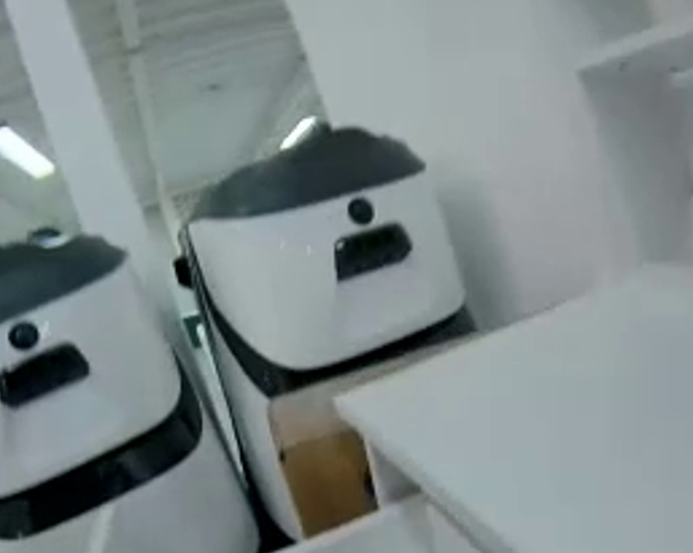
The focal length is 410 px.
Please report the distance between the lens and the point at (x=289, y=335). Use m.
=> It's 0.767 m away.
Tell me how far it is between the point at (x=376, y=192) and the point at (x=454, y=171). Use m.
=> Close to 0.380 m.
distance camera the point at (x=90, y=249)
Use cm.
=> Close to 69.9 cm.
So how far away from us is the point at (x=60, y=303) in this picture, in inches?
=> The depth is 23.7 in.
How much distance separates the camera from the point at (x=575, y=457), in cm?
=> 22.5 cm or so.
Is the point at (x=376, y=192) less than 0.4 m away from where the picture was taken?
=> no
